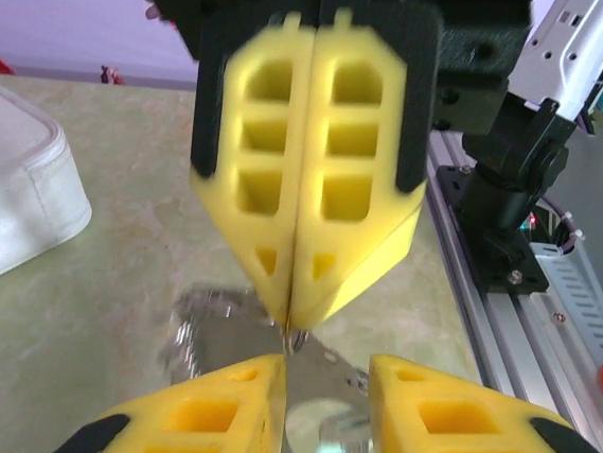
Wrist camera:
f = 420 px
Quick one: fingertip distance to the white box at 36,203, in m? Around 0.342 metres, I'd say.
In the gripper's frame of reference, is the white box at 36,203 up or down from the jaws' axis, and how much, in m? It's 0.082 metres down.
